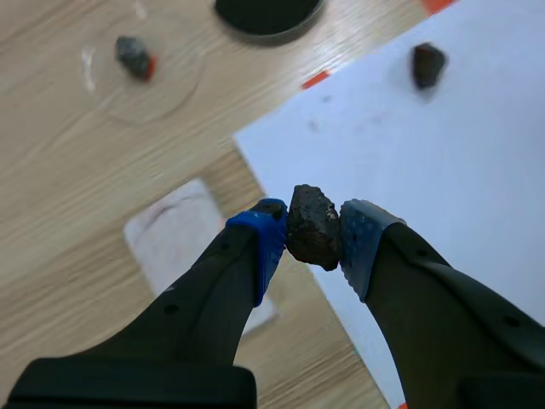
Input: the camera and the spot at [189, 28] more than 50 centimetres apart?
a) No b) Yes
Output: a)
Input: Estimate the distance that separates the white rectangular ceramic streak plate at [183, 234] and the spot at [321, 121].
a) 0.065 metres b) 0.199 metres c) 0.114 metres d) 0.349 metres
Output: c)
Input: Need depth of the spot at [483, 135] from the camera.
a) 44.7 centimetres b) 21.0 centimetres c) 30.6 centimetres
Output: b)
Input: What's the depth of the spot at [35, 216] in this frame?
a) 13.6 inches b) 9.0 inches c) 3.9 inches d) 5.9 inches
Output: b)
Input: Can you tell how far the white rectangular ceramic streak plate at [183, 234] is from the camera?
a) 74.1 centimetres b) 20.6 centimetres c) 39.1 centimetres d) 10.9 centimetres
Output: b)
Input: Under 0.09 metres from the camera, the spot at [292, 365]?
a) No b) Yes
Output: a)
